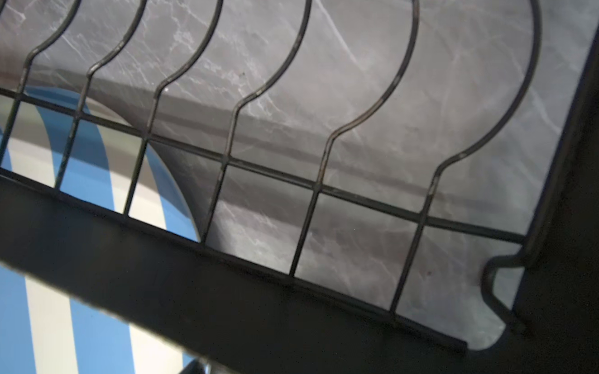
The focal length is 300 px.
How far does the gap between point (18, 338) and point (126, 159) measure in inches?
4.81

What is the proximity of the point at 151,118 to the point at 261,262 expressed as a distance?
0.085 m

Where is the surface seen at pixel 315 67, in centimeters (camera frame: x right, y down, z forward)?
(0.7, -4.7, 13.1)

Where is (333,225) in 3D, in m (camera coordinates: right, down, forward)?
(0.015, 0.015, 0.128)

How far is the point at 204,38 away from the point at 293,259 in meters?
0.103

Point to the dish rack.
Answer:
(273, 310)

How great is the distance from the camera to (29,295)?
0.595 ft

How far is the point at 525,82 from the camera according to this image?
106 millimetres

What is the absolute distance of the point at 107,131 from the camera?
0.164 m

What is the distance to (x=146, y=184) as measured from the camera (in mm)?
154

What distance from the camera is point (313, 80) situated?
0.131 metres

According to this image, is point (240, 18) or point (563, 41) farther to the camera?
point (240, 18)

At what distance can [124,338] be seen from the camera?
0.530ft

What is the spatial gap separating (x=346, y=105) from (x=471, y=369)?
0.338 feet

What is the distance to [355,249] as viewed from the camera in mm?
126

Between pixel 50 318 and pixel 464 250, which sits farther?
pixel 50 318

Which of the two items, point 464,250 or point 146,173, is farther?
point 146,173

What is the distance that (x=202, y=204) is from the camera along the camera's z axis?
0.148 m
